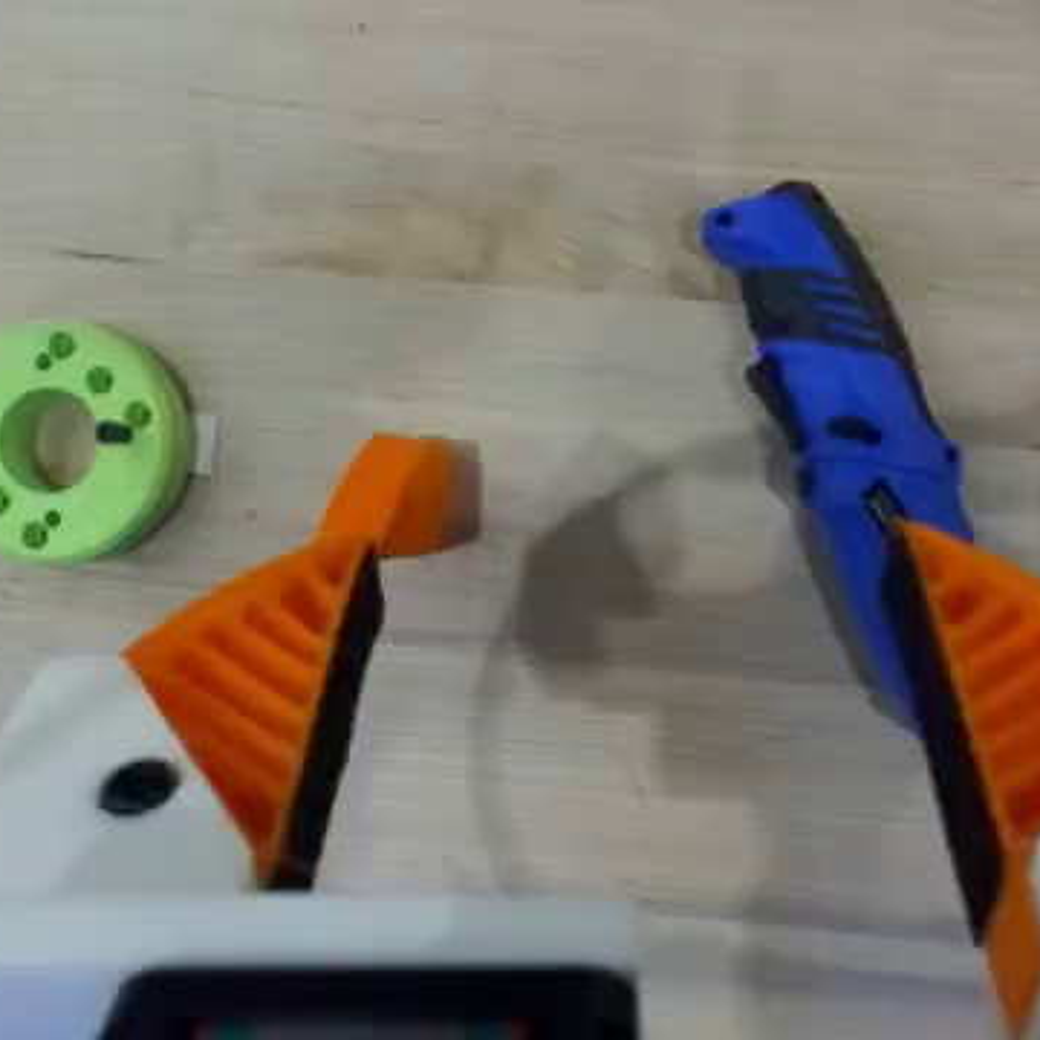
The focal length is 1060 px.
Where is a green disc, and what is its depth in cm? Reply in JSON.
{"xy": [41, 365], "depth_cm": 38.4}
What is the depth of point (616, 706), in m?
0.389
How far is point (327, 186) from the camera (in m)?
0.398
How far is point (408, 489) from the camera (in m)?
0.330
